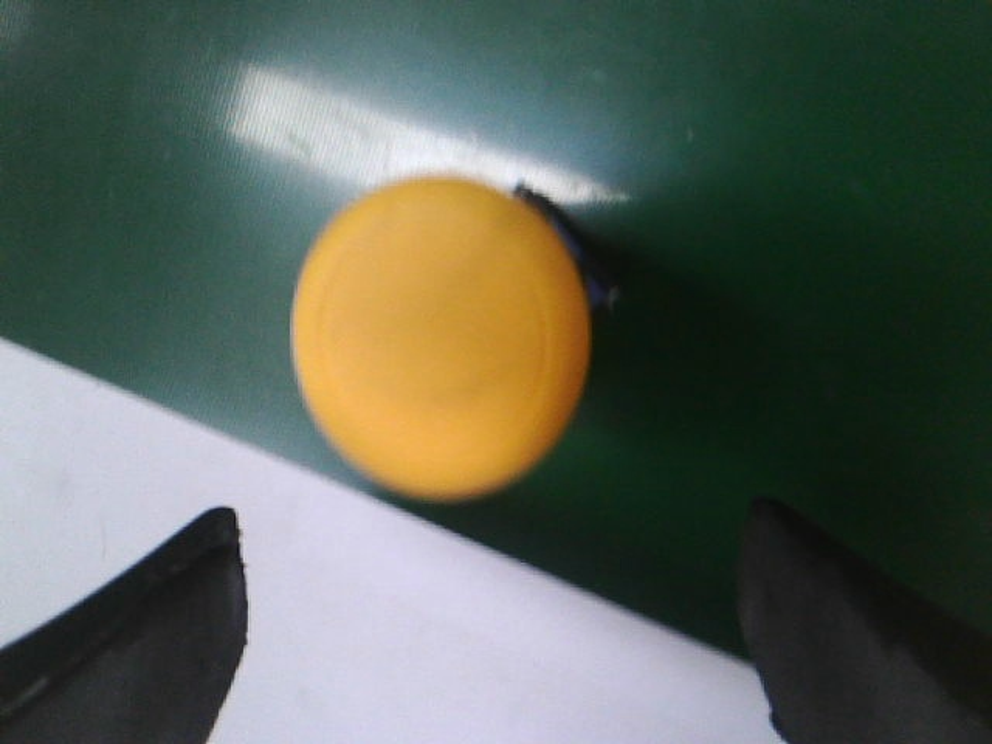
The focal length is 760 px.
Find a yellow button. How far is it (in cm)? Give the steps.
Position in the image: (442, 310)
Opposite edges: (441, 179), (441, 499)
Size in pixels = 499 - 179 = 320 px
Real size: about 4.4 cm
Depth = focal length * real size / size in pixels = 760 * 4.4 / 320 = 10.5 cm
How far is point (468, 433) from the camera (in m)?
0.10
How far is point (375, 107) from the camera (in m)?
0.17
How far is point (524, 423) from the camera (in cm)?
10.1
